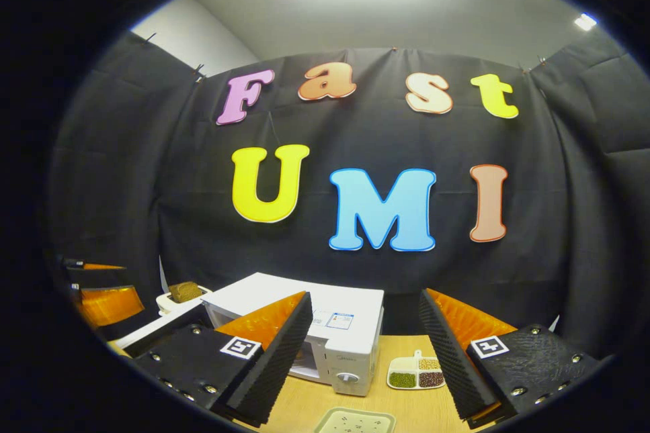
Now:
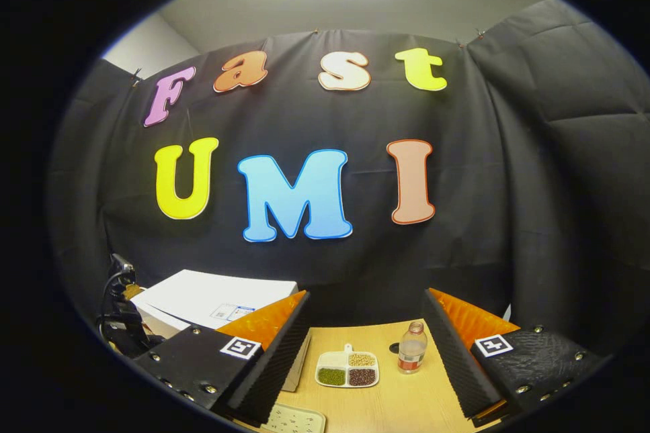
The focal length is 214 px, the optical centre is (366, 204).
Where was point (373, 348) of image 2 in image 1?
hidden
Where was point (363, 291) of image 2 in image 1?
hidden
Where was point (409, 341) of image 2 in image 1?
hidden
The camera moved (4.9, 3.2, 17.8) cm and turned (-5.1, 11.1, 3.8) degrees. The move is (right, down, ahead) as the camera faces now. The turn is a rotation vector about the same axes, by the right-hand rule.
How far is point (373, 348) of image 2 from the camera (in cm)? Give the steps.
In image 1: hidden, so can't triangulate
Estimated depth ≈ 52.1 cm
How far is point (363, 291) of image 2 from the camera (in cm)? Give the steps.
In image 1: hidden, so can't triangulate
Estimated depth ≈ 66.6 cm
